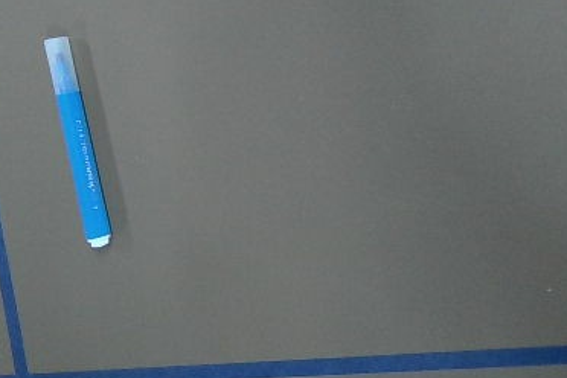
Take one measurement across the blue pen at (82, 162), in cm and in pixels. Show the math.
Physical size ~ 13.5 cm
Endpoints: (55, 37), (101, 247)
Size in pixels = sqrt((101 - 55)**2 + (247 - 37)**2) = 215 px
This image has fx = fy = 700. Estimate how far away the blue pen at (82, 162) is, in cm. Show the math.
Distance = focal length * physical size / size in pixels = 700 * 13.5 / 215 = 44.0 cm
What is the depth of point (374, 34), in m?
0.392
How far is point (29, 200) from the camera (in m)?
0.463
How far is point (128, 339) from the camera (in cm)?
44.5
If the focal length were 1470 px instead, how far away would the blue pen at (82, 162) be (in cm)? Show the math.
Distance = focal length * physical size / size in pixels = 1470 * 13.5 / 215 = 92.3 cm
